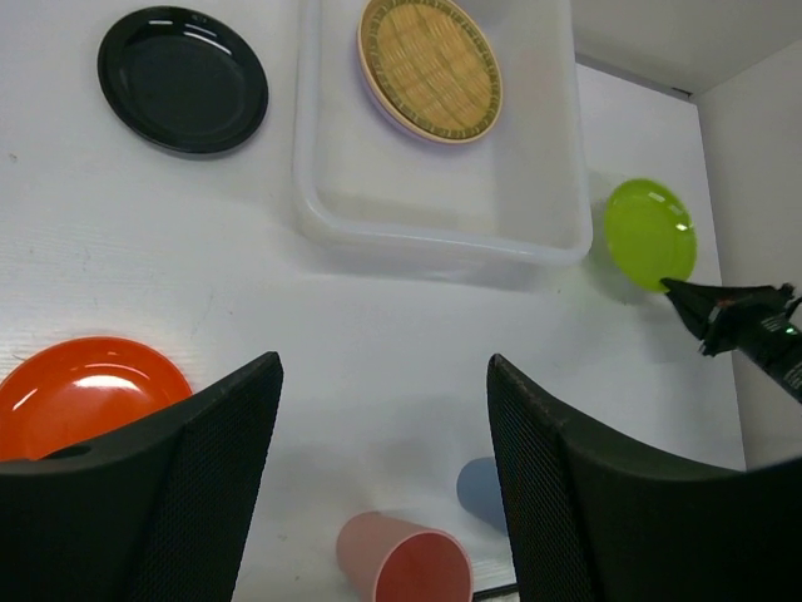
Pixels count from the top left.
1. Which way should the end effector shift to line up with the pink cup at (x=430, y=571), left or right?
A) right
B) left
A
2. What's the depth of the pink cup at (x=430, y=571) in this frame?
A) 65.3 centimeters
B) 27.3 centimeters
C) 42.2 centimeters
C
